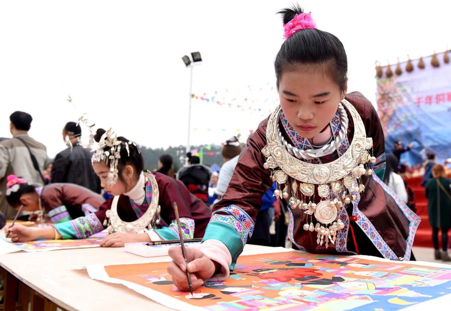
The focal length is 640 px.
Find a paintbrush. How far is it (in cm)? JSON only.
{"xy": [183, 246], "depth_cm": 139.3}
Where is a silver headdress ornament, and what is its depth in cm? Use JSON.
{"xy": [106, 149], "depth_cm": 255.1}
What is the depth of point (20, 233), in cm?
239.3
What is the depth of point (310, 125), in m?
1.58
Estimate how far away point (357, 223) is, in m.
1.77
